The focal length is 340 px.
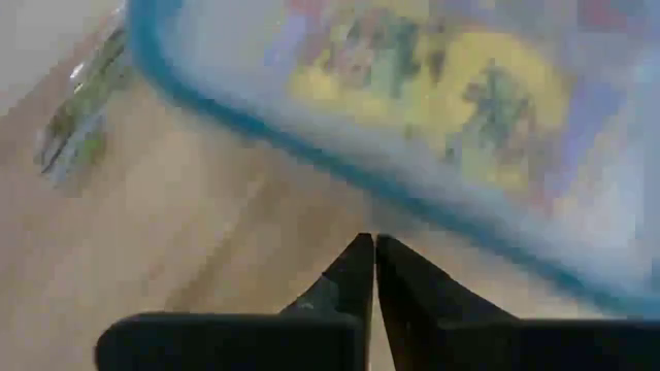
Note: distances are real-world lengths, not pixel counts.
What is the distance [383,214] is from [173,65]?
11.8cm

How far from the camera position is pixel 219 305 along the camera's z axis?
14.0 cm

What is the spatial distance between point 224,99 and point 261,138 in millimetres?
25

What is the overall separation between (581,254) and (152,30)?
9.05 inches

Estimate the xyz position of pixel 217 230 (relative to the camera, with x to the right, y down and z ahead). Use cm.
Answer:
(-5.0, 1.8, 14.4)

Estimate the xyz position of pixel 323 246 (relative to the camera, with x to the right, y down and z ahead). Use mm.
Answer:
(-4, 26, 151)

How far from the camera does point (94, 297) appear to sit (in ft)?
0.436

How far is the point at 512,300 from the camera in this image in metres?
0.154

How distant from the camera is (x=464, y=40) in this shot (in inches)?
6.71

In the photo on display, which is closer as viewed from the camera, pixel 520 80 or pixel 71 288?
pixel 71 288

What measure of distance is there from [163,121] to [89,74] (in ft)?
0.136

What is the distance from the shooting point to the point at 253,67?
15.4 centimetres

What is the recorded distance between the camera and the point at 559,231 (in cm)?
15.9

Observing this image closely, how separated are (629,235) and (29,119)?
287 mm

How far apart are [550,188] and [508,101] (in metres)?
0.047

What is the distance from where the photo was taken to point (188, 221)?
14.2cm

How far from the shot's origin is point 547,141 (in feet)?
0.546

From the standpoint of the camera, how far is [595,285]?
0.158 metres

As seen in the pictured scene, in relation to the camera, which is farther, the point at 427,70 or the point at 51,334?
the point at 427,70

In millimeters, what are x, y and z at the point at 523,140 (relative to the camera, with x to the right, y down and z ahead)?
(94, -24, 164)
